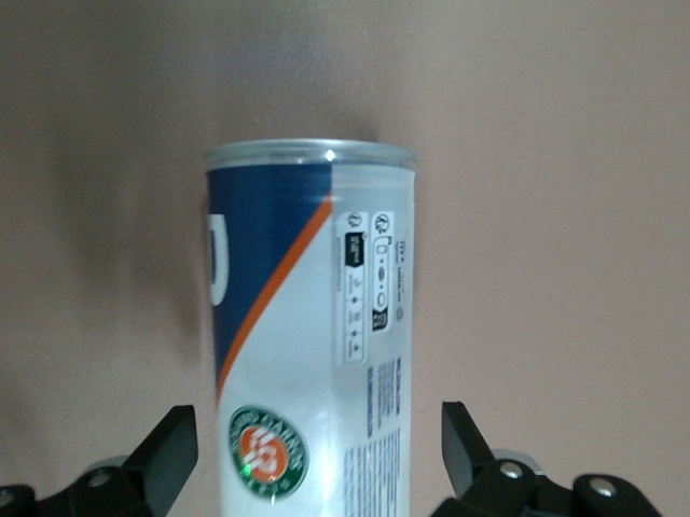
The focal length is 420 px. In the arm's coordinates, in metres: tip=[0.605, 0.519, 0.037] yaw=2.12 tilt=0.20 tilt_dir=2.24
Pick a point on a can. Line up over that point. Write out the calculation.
Can: at (313, 215)
Where the gripper would land: (320, 411)
Gap right in the image ≈ -0.005 m
Gap up in the image ≈ 0.077 m
Image right, in the arm's axes = (cos(yaw), sin(yaw)) = (cos(2.12), sin(2.12)) = (-0.522, 0.853)
Image up, in the arm's axes = (-sin(yaw), cos(yaw)) = (-0.853, -0.522)
Move = gap right × image right + gap up × image up = -0.005 × (-0.522, 0.853) + 0.077 × (-0.853, -0.522) = (-0.063, -0.044) m
New position = tip + move = (0.605, 0.519) + (-0.063, -0.044) = (0.542, 0.475) m
Distance to move = √((-0.063)² + (-0.044)²) = 0.077 m
Lined up already (within 0.02 m)? 0.077 ≥ 0.02, so no
